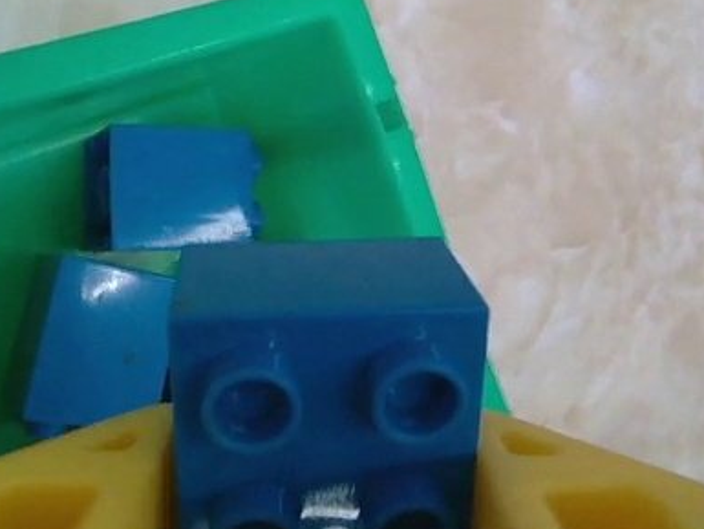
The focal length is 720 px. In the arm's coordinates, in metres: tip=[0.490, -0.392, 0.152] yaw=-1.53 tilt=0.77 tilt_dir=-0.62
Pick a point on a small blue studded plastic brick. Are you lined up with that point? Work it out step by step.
Small blue studded plastic brick: at (330, 359)
Going straight down, the gripper lands at: (321, 444)
Offset right in the image ~ -0.011 m
Offset up in the image ~ 0.013 m
Image right, in the arm's axes = (cos(yaw), sin(yaw)) = (cos(-1.53), sin(-1.53)) = (0.041, -0.999)
Image up, in the arm's axes = (-sin(yaw), cos(yaw)) = (0.999, 0.041)
Move = offset right * image right + offset up * image up = -0.011 * (0.041, -0.999) + 0.013 * (0.999, 0.041) = (0.013, 0.012) m
New position = tip + move = (0.490, -0.392) + (0.013, 0.012) = (0.503, -0.380) m
Length of the move = sqrt(0.013**2 + 0.012**2) = 0.018 m
Lined up (within 0.02 m)? 0.018 < 0.02, so yes
